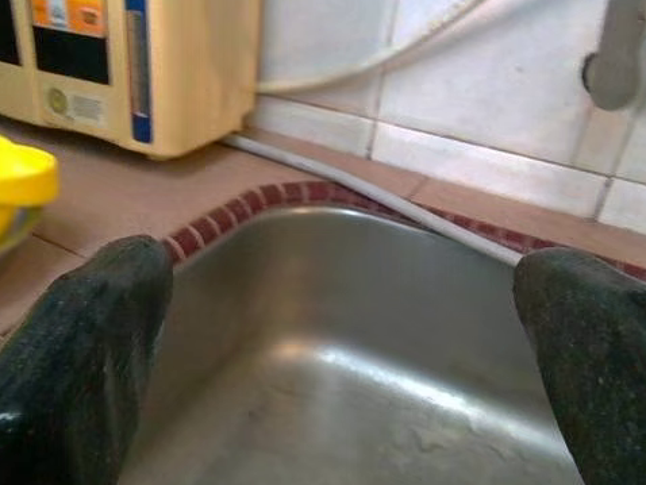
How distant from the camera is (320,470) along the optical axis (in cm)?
38.6

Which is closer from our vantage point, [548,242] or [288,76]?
[548,242]

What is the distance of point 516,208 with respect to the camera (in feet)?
1.415

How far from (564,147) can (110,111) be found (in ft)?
1.107

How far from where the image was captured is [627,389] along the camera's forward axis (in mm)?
73

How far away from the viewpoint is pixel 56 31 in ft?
1.190

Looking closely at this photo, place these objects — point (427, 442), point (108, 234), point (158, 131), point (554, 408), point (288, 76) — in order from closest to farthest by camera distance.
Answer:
point (554, 408)
point (108, 234)
point (158, 131)
point (427, 442)
point (288, 76)

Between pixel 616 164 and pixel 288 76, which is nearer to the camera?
pixel 616 164

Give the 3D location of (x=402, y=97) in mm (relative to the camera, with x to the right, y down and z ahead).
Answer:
(65, -121, 456)

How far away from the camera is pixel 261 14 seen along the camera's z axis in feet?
1.560

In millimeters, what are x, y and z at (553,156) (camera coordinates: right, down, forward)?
(176, -67, 426)

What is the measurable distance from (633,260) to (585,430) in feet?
1.124

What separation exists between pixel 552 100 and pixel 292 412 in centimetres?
30.7

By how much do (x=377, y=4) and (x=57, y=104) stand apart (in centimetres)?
26.0

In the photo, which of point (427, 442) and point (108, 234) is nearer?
point (108, 234)

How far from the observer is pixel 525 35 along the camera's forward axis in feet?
1.314

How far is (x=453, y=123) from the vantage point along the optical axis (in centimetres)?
44.6

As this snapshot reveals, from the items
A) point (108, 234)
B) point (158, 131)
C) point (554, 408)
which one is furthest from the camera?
point (158, 131)

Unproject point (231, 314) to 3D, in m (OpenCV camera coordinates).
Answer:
(-0.068, 0.053, 0.401)

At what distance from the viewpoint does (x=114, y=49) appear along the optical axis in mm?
352

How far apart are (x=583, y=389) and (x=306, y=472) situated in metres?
0.334

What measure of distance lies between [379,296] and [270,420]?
4.97 inches

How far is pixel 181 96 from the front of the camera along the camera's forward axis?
0.370 m
